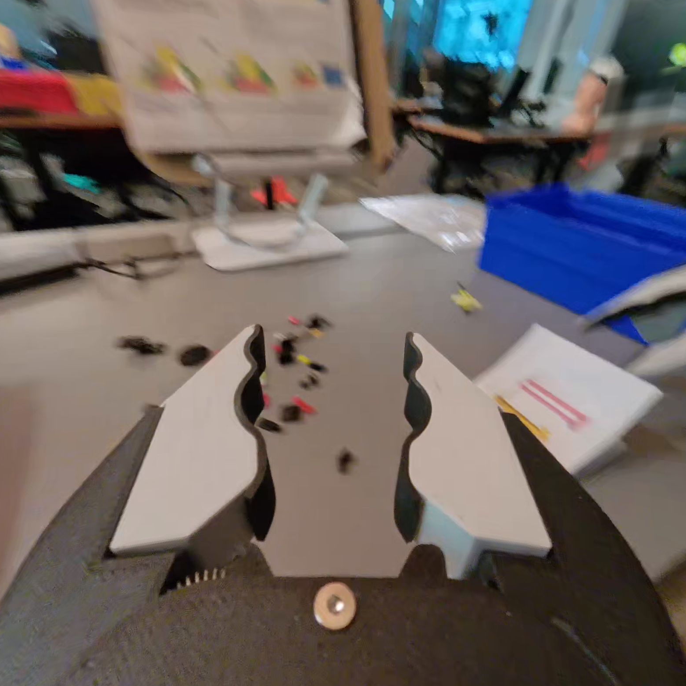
Q: How much farther off is the printed sheet at (230,49) than the bricks at (304,360)?
A: 7.2cm.
Q: For this image, determine the depth of the blue bin at (603,240).
A: 40.7cm.
Q: Which sits further from the lens, the booklet at (567,395) or the point at (53,22)?
A: The point at (53,22).
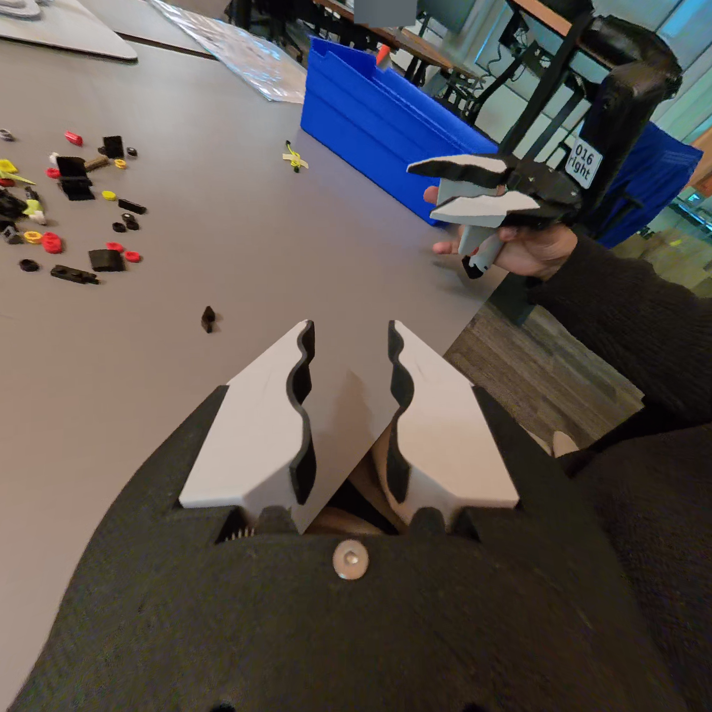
Q: How much farther off is the lone small black brick at (208,319) than the point at (597,693)?
A: 16.5cm.
Q: For this image, determine the depth of the grey table at (239,216).
A: 28.6cm.
Q: Which sits further from the lens, the point at (497,202) or the point at (594,365)?
A: The point at (594,365).
